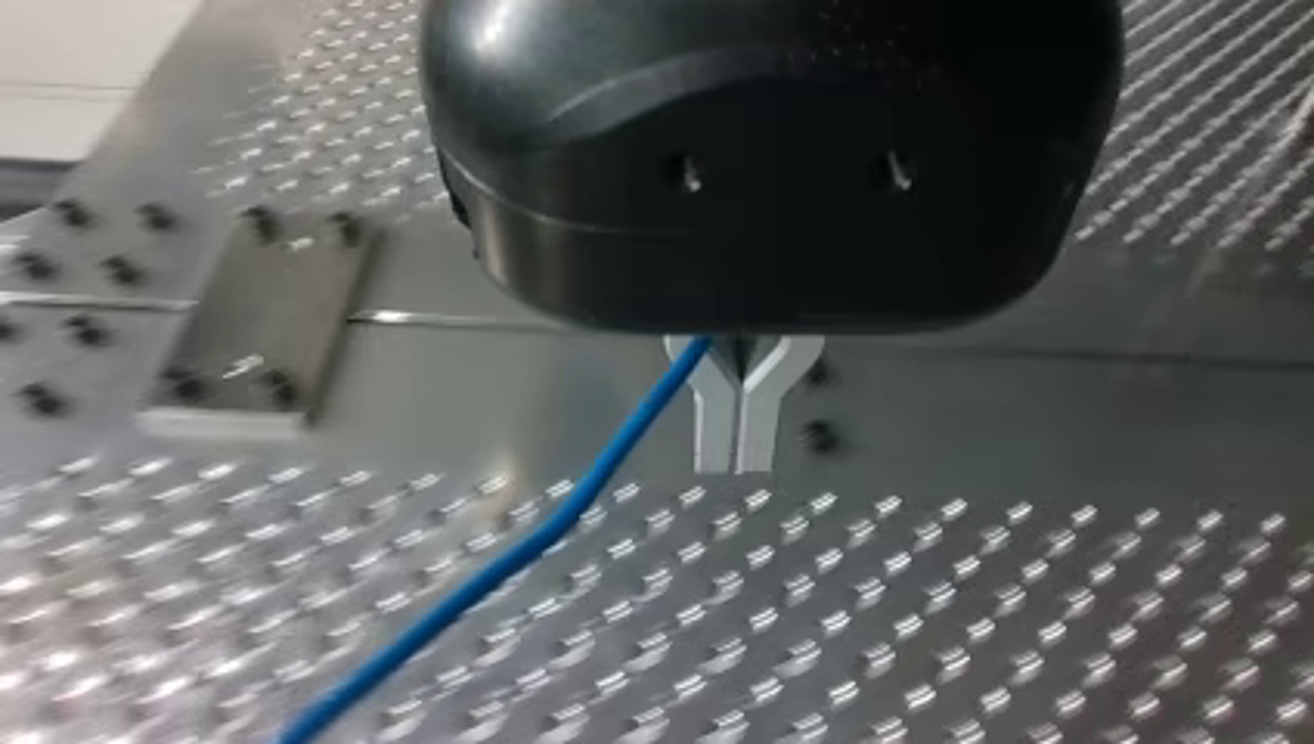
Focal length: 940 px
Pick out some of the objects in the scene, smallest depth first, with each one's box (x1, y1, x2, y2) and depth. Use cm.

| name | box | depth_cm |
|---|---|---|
| black bolt | [15, 381, 65, 415] | 28.7 |
| black bolt | [161, 369, 208, 403] | 29.2 |
| black bolt | [257, 369, 298, 409] | 29.6 |
| black bolt | [800, 422, 840, 453] | 29.8 |
| metal plate | [139, 211, 378, 437] | 30.4 |
| black bolt | [65, 313, 108, 347] | 30.8 |
| black bolt | [12, 251, 56, 282] | 32.7 |
| black bolt | [102, 254, 143, 285] | 32.9 |
| black bolt | [53, 198, 93, 229] | 34.7 |
| black bolt | [242, 205, 279, 242] | 34.8 |
| black bolt | [136, 202, 177, 232] | 34.9 |
| black bolt | [328, 211, 363, 248] | 34.9 |

